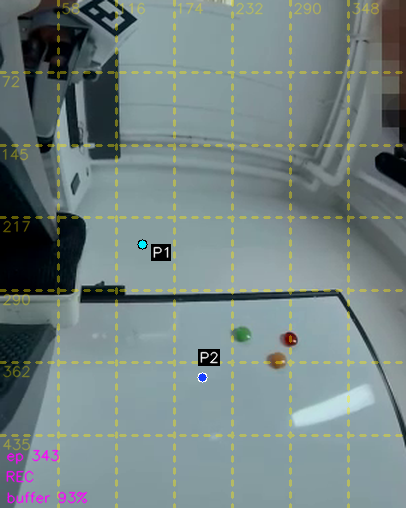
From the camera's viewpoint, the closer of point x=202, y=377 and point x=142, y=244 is point x=202, y=377.
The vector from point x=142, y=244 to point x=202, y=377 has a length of 37 inches.
